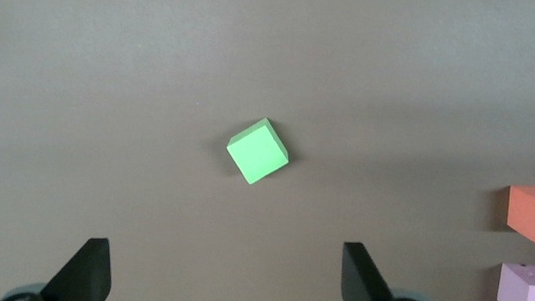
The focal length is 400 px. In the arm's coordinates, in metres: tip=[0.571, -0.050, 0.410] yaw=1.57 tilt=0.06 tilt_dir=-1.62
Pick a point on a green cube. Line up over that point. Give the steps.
Green cube: at (259, 153)
Going straight down, the gripper lands at: (262, 136)
Error right in the picture ≈ -0.004 m
Error up in the picture ≈ -0.022 m
Picture right, in the arm's axes = (cos(yaw), sin(yaw)) = (cos(1.57), sin(1.57)) = (0.001, 1.000)
Picture up, in the arm's axes = (-sin(yaw), cos(yaw)) = (-1.000, 0.001)
Move = error right × picture right + error up × picture up = -0.004 × (0.001, 1.000) + (-0.022) × (-1.000, 0.001) = (0.022, -0.004) m
Target = tip + move = (0.571, -0.050) + (0.022, -0.004) = (0.593, -0.054) m
Distance to move = √(0.022² + (-0.004)²) = 0.022 m
Already lined up (within 0.02 m)? 0.022 ≥ 0.02, so no
